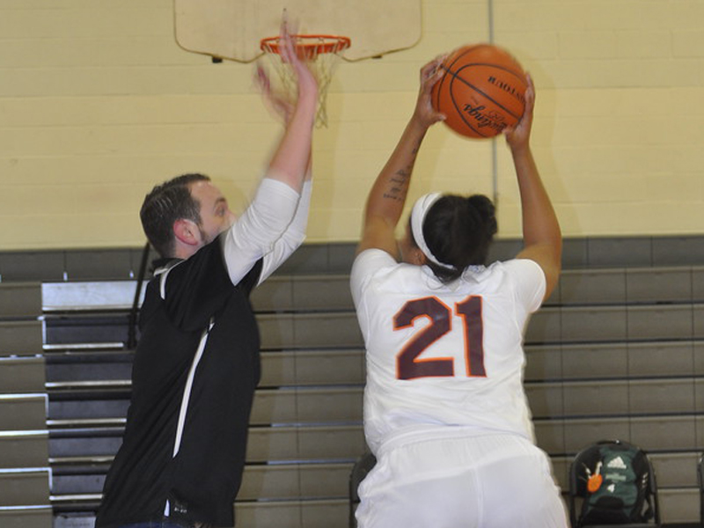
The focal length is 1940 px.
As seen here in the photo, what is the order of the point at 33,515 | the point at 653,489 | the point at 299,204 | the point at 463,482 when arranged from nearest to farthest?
the point at 463,482, the point at 299,204, the point at 653,489, the point at 33,515

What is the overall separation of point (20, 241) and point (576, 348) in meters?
4.25

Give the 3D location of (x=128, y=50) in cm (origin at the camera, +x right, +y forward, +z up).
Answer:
(-168, 1453, 160)

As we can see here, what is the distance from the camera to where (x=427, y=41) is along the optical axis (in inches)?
579

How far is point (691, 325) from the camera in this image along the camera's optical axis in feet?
48.3

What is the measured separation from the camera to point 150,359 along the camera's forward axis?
18.5 ft

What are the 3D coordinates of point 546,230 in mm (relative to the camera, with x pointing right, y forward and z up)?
(653, 6539, 114)

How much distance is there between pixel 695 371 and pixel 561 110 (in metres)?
2.24

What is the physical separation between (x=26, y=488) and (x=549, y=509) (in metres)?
8.96

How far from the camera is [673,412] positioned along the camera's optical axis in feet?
48.0

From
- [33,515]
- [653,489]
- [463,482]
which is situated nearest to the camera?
[463,482]

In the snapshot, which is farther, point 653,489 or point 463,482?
point 653,489

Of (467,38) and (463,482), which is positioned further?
(467,38)

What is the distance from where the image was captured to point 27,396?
14102mm

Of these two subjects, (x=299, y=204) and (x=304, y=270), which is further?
(x=304, y=270)

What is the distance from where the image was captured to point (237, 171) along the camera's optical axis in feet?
48.0

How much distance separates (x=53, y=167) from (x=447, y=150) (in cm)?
299

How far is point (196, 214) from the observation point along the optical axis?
242 inches

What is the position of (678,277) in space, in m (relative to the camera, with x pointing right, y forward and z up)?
(2.48, 14.71, -0.10)

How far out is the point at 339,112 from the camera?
14734 millimetres

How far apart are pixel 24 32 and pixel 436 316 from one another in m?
9.34

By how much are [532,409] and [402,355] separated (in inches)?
352

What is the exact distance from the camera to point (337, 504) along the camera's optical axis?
1418cm
